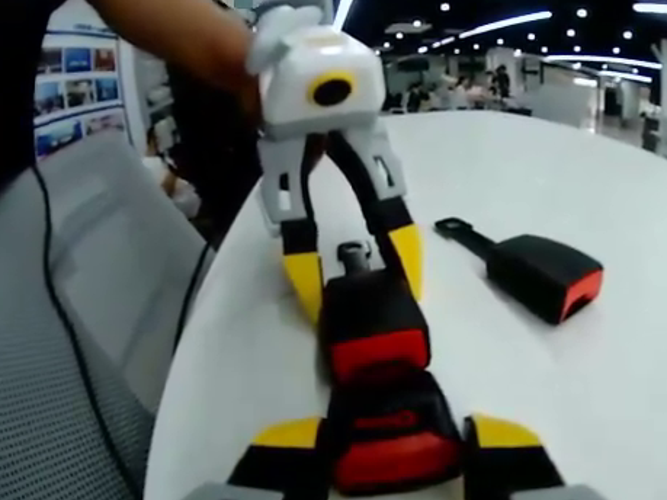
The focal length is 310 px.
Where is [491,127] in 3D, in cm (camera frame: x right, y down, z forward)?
(47.9, -40.7, 82.6)

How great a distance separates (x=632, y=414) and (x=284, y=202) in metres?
0.232

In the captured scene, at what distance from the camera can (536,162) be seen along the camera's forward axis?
0.446 metres

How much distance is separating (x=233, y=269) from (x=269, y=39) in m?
0.198

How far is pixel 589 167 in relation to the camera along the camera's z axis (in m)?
0.406

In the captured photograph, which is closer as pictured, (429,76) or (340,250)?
(340,250)

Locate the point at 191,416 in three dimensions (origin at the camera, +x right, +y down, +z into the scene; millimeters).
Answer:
(-85, 89, 141)

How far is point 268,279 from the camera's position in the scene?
24.8cm

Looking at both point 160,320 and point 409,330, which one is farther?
point 160,320

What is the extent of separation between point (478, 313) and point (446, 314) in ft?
0.066

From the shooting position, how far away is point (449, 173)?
16.47 inches

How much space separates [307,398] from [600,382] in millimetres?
155

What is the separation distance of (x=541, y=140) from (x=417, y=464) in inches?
32.13

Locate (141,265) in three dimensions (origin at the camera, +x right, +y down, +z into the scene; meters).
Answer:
(-0.166, 0.007, 0.227)

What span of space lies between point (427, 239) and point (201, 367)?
0.206 meters

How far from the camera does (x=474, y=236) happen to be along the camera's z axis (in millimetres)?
234

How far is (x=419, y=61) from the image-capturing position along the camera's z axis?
479.1 centimetres

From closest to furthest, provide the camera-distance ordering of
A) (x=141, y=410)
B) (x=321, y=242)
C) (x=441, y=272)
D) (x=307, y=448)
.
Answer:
(x=307, y=448)
(x=141, y=410)
(x=441, y=272)
(x=321, y=242)

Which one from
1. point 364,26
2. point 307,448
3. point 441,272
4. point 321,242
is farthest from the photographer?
point 364,26

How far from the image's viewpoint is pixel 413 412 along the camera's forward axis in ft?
0.320

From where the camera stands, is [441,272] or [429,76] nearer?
[441,272]

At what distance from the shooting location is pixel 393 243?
0.189 meters

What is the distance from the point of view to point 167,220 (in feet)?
0.946
